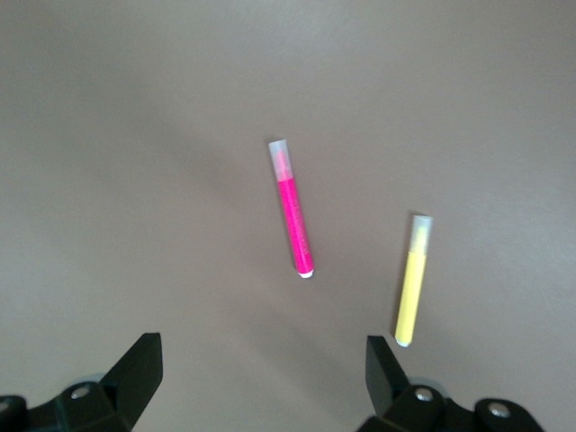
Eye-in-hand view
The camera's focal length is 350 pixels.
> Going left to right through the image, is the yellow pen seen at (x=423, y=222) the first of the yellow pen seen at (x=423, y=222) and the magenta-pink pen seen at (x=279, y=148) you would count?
no
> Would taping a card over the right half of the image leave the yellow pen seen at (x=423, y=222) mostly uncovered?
no
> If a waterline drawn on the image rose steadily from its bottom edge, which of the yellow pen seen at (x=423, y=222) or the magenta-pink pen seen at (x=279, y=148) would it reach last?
the magenta-pink pen
